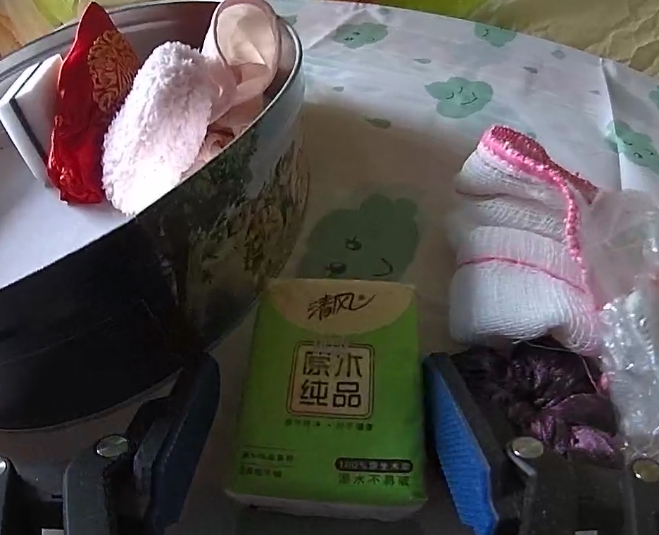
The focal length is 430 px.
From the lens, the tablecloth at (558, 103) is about 26 centimetres away.
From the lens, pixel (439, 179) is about 20 centimetres away.
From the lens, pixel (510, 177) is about 13 centimetres away.
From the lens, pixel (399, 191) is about 20 centimetres away.
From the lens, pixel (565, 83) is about 28 centimetres away.
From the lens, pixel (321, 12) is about 38 centimetres away.
